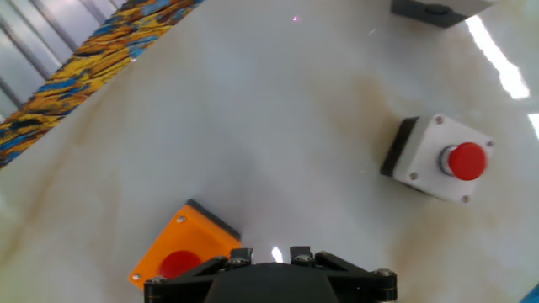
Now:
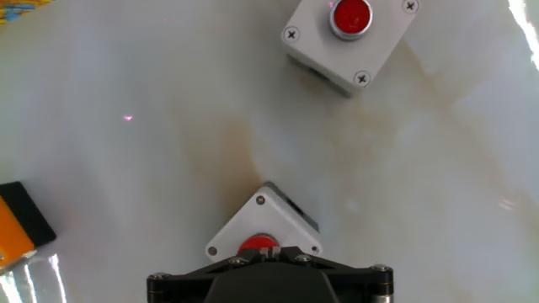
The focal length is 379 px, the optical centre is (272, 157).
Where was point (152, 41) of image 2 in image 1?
[271, 34]
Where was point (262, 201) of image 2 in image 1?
[440, 121]
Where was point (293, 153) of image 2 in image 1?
[417, 87]
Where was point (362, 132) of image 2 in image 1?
[464, 51]
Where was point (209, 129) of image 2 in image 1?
[343, 92]
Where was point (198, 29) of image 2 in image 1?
[307, 12]
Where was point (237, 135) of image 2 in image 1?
[367, 88]
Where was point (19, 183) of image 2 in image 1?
[192, 200]
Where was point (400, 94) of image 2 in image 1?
[481, 13]
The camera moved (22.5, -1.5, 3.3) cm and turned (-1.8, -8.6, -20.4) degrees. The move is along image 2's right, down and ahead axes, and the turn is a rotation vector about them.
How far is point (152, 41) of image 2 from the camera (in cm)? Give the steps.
Same point in image 1: (271, 34)
Lens distortion: small
Corrected for the turn = (271, 34) rotated by (1.8, 8.6, 20.4) degrees = (374, 36)
Disparity in x = 374 - 152 = 222 px
Pixels from centre = 374 - 272 = 102 px
Depth = (focal length * move right - pixels from centre * move ahead) / disparity = (379 * 22.5 - 102 * 3.3) / 222 = (8527.5 - 336.6) / 222 = 8190.9 / 222 = 36.9 cm
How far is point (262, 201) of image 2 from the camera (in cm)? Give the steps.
Same point in image 1: (440, 121)
Lens distortion: small
Corrected for the turn = (440, 121) rotated by (1.8, 8.6, 20.4) degrees = (517, 182)
Disparity in x = 517 - 262 = 255 px
Pixels from centre = 517 - 272 = 245 px
Depth = (focal length * move right - pixels from centre * move ahead) / disparity = (379 * 22.5 - 245 * 3.3) / 255 = (8527.5 - 808.5) / 255 = 7719 / 255 = 30.3 cm
